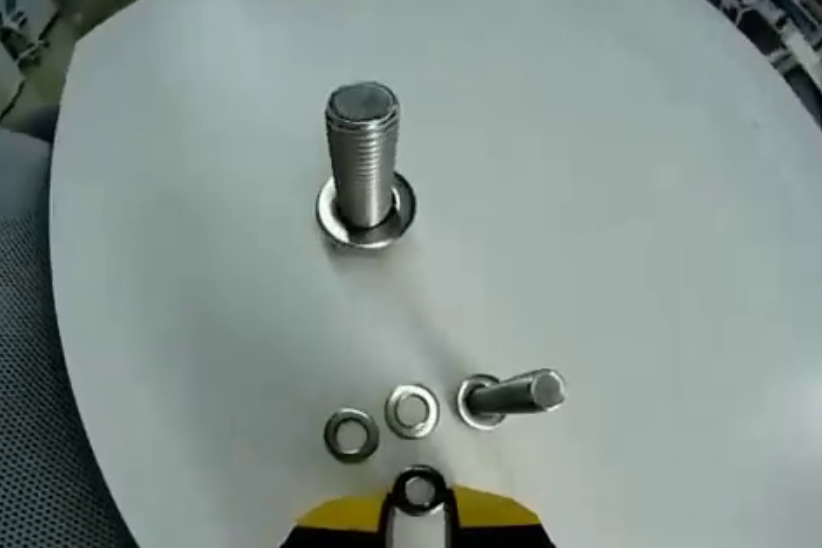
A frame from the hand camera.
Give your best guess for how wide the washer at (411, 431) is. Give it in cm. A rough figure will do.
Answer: 2 cm
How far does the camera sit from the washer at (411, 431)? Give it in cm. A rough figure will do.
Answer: 13 cm
